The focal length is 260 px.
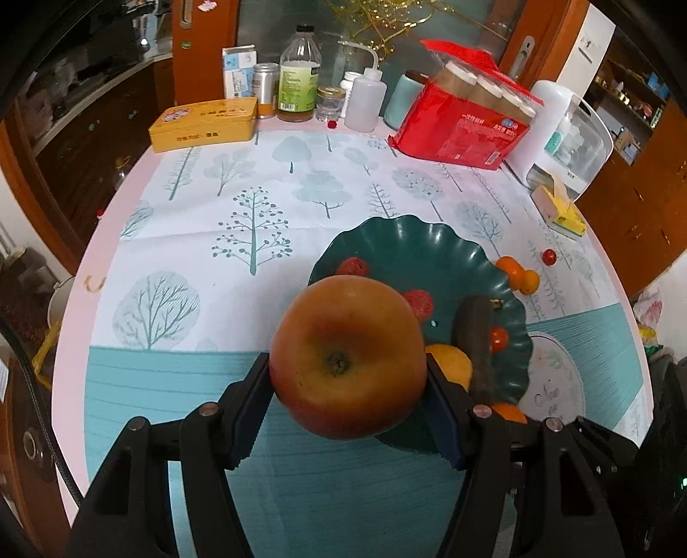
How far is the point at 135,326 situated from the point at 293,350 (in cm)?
20.1

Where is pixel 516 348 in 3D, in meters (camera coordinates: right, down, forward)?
(0.187, 0.061, 0.234)

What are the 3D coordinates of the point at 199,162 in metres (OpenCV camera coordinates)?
(-0.212, -0.192, 0.317)

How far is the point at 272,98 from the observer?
382mm

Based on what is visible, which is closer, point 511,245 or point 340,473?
point 340,473

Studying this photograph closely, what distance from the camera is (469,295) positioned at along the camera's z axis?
0.259m

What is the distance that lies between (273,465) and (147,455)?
14.0cm

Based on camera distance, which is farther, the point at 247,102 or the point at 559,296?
the point at 247,102

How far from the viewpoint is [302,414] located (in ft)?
0.299

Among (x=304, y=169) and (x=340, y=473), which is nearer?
(x=340, y=473)

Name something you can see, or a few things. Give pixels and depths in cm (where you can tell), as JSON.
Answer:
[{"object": "big red apple", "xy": [348, 361], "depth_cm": 9.1}, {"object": "white appliance", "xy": [571, 133]}, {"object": "tissue box", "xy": [558, 210], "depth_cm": 39.1}, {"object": "yellow tin", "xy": [204, 123], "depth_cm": 31.1}, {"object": "red pack", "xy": [468, 125], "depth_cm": 34.5}, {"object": "green scalloped plate", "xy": [430, 234], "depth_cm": 28.6}]

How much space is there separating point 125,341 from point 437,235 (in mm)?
347

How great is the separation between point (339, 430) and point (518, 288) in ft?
0.977

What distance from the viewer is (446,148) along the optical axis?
0.397 meters

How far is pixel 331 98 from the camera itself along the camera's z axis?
1.300 ft

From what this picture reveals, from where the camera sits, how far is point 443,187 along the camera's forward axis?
0.387 m

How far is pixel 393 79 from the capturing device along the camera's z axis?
42.9 cm

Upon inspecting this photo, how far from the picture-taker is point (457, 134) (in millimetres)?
364
